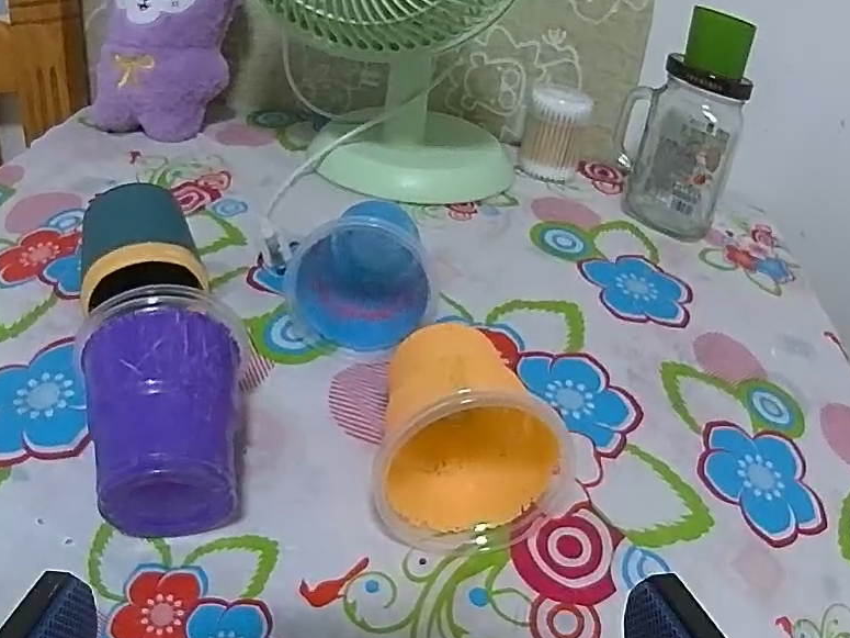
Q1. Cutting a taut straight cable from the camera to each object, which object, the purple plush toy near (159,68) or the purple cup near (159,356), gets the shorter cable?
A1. The purple cup.

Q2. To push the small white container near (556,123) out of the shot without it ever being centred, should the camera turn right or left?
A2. Left.

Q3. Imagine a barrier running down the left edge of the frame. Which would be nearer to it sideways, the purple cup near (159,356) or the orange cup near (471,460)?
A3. The purple cup.

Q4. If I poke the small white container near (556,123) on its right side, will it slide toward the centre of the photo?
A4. Yes.

